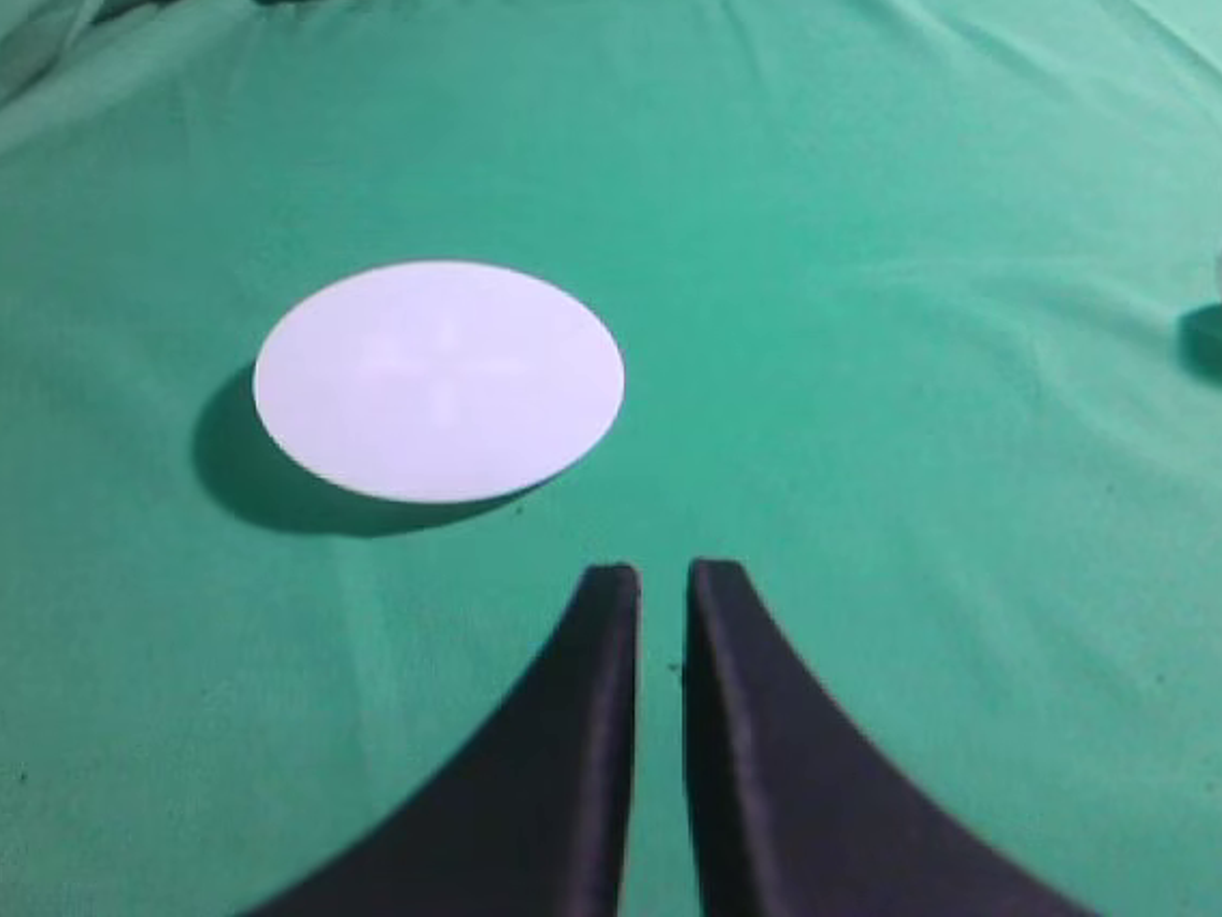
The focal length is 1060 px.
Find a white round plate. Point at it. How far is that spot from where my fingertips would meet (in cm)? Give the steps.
Where the fingertips would meet: at (667, 643), depth ≈ 12.0 cm
White round plate: at (429, 379), depth ≈ 35.0 cm
Forward = object depth - fingertip depth = 35.0 - 12.0 = 23.0 cm
Right of the fingertips ≈ -7.5 cm
Down from the fingertips ≈ -2.7 cm
Distance = √(forward² + right² + down²) = √(23.0² + (-7.5)² + (-2.7)²) = 24.3 cm
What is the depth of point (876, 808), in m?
0.072
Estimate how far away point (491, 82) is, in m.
0.554
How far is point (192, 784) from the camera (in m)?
0.248
